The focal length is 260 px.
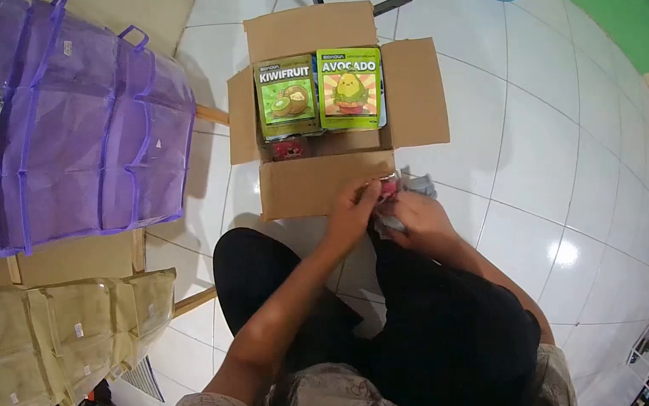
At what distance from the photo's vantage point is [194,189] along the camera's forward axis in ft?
1.938

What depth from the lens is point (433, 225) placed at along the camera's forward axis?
0.346 m

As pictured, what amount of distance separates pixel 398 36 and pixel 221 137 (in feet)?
1.756

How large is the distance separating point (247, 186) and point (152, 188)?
23.6cm

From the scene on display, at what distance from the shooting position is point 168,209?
41.2cm

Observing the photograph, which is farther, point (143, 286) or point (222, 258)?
point (222, 258)

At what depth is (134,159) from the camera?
29.5 cm

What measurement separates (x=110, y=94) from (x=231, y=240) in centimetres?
33.2

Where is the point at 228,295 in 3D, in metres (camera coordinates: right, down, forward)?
(-0.178, 0.171, 0.443)

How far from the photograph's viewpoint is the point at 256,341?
1.043 feet

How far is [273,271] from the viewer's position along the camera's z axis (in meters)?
0.474

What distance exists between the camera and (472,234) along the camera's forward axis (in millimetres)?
538

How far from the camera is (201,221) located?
1.971 ft

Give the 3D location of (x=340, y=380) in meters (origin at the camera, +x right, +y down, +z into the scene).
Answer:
(0.019, 0.196, 0.240)

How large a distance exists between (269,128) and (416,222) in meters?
0.309

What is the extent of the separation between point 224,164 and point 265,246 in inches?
9.10

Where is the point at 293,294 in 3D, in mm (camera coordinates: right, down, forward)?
(-41, 122, 333)

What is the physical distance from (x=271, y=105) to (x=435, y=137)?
0.295m

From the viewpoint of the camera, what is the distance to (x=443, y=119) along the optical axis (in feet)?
1.224
